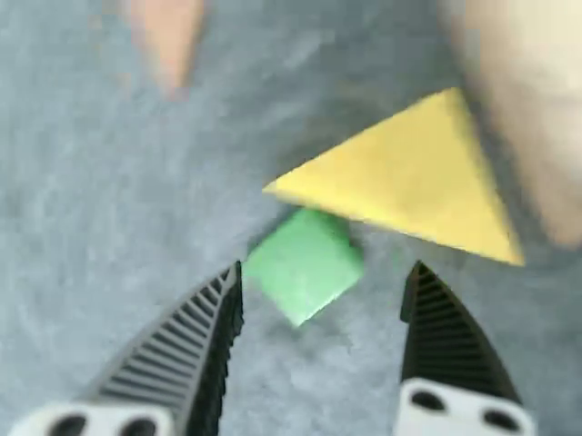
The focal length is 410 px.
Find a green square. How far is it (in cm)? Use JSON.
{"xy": [306, 263], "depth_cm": 15.3}
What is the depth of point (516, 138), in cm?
13.2
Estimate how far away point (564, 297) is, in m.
0.148
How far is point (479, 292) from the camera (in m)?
0.153
